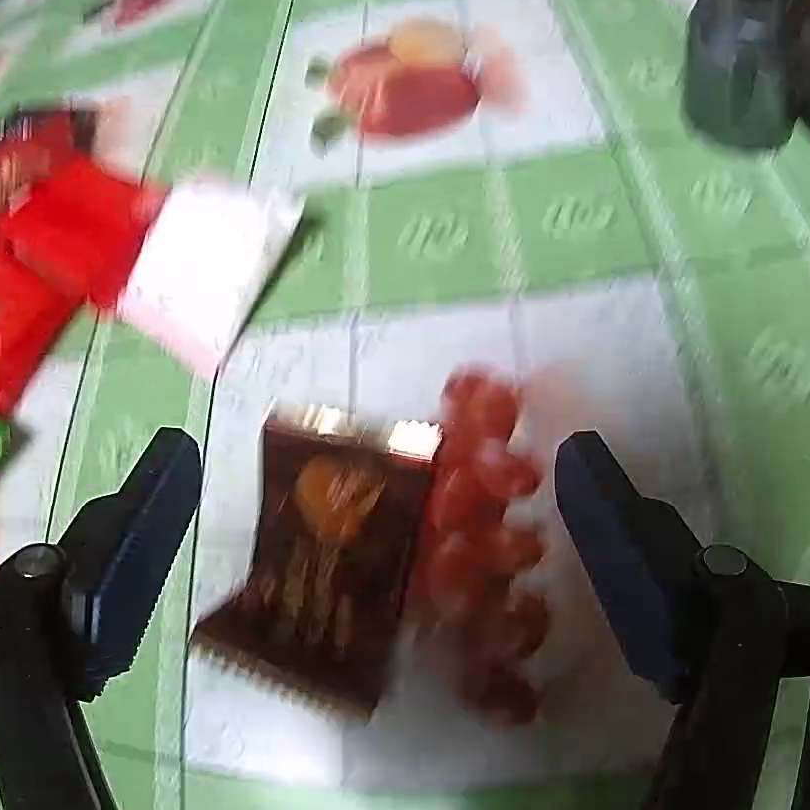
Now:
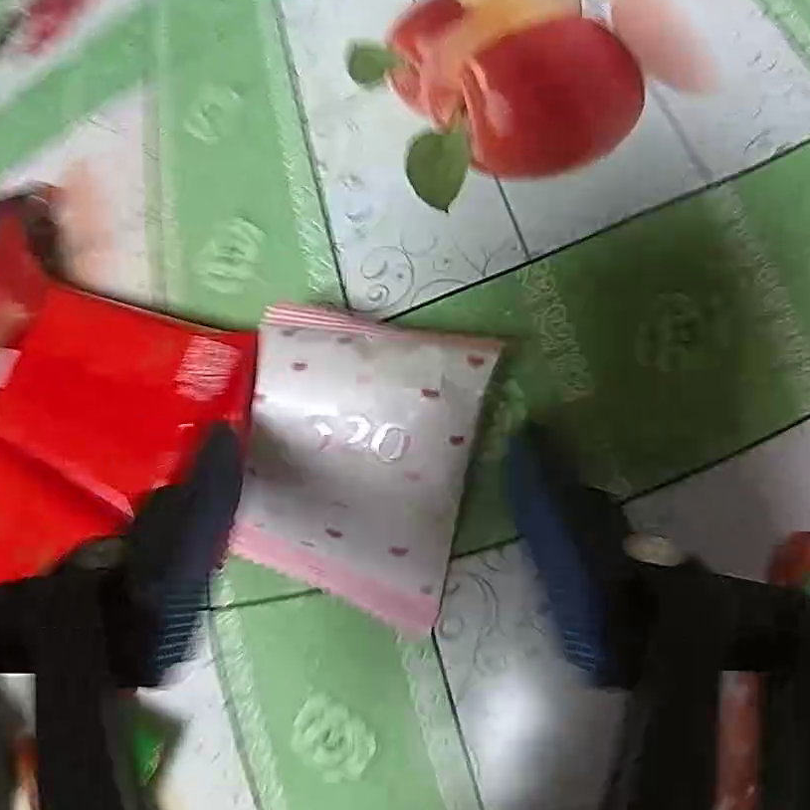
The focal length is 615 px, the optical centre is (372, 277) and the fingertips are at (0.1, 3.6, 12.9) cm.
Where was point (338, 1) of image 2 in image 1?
[320, 36]
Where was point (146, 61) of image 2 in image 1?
[189, 48]
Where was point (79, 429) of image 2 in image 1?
[59, 240]
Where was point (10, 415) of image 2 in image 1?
[17, 226]
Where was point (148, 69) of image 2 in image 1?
[189, 53]
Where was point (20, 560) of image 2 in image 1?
out of view
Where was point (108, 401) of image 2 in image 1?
[85, 227]
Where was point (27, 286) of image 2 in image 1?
[59, 153]
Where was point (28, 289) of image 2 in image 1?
[59, 155]
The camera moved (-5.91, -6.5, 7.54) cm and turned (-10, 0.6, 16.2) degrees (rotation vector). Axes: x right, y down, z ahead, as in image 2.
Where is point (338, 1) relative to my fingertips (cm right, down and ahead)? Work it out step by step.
In image 1: (320, 36)
Lens distortion: too large to triangulate
Depth by eye ~ 19.8 cm
Right of the camera ~ -1.2 cm
Down from the camera ~ -9.6 cm
From the fingertips = (right, down, depth) - fingertips = (-1.2, -9.6, 19.8) - (0.1, 3.6, 12.9) = (-1.3, -13.2, 6.9) cm
Would closing now pinch that exact spot? no
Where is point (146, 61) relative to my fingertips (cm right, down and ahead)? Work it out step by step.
In image 1: (189, 48)
Lens distortion: significant, but it mostly cancels in the depth
With the camera's turn undone = (189, 48) rotated by (10, -0.6, -16.2) degrees = (90, -15)
Parallax in y = -15 - 61 = -76 px
Pixels from centre = -15 - 277 = -292 px
Depth = (focal length * move down - pixels from centre * move ahead) / parallax = (615 * (-6.5) - (-292) * 7.54) / (-76) = (-3997.5 - (-2201.68)) / (-76) = -1795.82 / (-76) = 23.6 cm
Right of the camera ~ -9.6 cm
Down from the camera ~ -9.2 cm
From the fingertips = (right, down, depth) - fingertips = (-9.6, -9.2, 23.6) - (0.1, 3.6, 12.9) = (-9.7, -12.8, 10.7) cm
Would closing now pinch that exact spot? no
